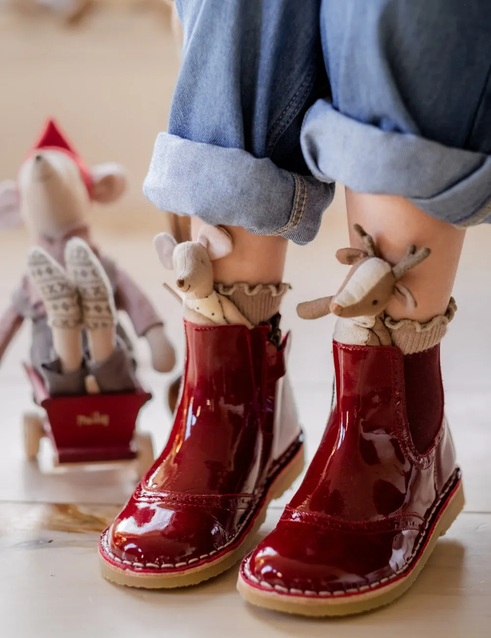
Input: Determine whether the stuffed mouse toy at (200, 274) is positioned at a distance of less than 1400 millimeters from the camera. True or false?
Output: true
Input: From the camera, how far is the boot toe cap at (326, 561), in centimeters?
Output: 69.2
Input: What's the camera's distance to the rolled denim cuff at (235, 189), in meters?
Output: 0.723
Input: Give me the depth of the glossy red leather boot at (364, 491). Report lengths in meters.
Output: 0.728
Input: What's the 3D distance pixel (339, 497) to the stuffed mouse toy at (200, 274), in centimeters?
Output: 17.7
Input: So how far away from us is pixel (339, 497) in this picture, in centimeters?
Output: 72.5
